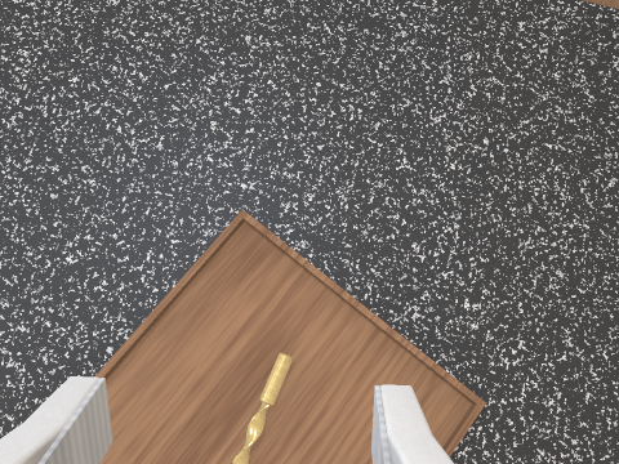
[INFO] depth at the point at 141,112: 0.488 meters.
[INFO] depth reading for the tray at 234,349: 0.435 meters.
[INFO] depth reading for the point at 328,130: 0.488 meters.
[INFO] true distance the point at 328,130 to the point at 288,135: 0.036 meters.
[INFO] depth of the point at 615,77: 0.510 meters.
